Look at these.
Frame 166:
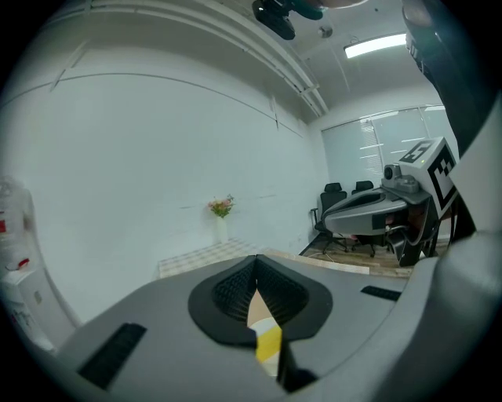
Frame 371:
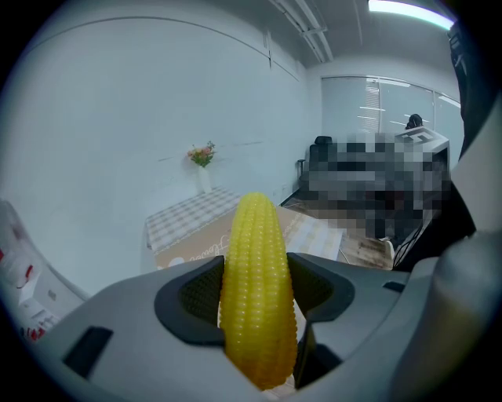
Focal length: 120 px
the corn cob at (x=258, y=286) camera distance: 0.06 meters
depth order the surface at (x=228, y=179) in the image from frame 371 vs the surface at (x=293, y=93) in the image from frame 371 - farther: The surface at (x=293, y=93) in the image from frame 371
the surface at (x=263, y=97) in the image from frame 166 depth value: 1.35 meters
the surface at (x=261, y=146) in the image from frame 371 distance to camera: 1.21 meters
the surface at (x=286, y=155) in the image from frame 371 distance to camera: 1.65 meters
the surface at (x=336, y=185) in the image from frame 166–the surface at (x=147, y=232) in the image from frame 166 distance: 2.70 meters
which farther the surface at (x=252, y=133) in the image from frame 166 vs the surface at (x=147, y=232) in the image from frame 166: The surface at (x=252, y=133) in the image from frame 166
